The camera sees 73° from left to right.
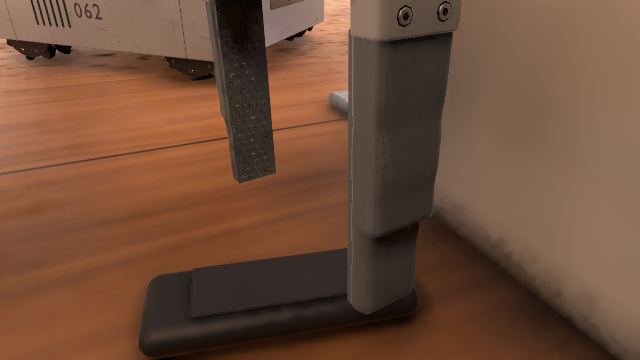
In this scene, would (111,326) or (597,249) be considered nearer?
(597,249)

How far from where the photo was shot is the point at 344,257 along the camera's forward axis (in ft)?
0.776

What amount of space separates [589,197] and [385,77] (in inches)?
4.10

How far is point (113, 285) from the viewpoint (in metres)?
0.244

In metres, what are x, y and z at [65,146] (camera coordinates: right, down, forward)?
(-0.241, -0.032, 0.408)

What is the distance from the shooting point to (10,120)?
0.464 metres

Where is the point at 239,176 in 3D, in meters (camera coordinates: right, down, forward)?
(-0.046, -0.002, 0.246)

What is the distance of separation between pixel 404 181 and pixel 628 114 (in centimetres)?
8.2

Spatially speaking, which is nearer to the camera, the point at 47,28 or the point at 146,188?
the point at 146,188

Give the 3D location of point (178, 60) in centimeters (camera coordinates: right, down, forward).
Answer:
(-19.6, -16.6, 59.7)

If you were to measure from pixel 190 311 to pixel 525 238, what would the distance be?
0.157 m

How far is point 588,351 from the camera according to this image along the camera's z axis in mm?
210

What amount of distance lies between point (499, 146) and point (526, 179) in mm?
19

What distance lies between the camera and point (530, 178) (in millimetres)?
184

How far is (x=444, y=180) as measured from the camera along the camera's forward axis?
0.772 feet

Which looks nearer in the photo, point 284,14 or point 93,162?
point 93,162

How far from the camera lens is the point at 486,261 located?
0.269 meters

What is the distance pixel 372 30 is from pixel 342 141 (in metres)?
0.324

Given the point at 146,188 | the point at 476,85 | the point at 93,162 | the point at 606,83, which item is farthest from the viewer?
the point at 93,162

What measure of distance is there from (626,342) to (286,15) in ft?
2.129

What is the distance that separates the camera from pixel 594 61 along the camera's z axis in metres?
0.150

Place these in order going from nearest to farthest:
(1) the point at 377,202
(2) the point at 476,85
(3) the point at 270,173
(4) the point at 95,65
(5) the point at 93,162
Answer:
(1) the point at 377,202 → (2) the point at 476,85 → (3) the point at 270,173 → (5) the point at 93,162 → (4) the point at 95,65

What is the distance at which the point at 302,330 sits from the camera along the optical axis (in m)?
0.208
